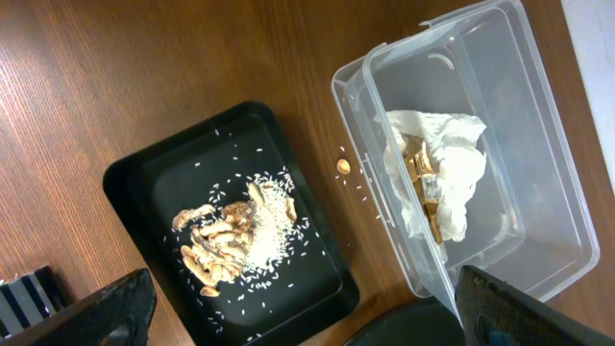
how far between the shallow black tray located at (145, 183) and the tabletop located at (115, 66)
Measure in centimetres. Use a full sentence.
The estimated distance from the tabletop located at (115, 66) to the shallow black tray located at (145, 183) is 13.1 centimetres.

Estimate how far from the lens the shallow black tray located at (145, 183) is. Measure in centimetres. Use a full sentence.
The camera is separated from the shallow black tray located at (145, 183) by 35.1 centimetres.

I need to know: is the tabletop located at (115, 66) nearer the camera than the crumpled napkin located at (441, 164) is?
Yes.

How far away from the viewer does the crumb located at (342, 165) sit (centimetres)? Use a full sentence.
The estimated depth of the crumb located at (342, 165) from the camera is 39.3 centimetres.

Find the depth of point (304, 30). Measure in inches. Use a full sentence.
Seen from the camera, point (304, 30) lies at a depth of 14.8 inches.

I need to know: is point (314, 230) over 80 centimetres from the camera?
No.

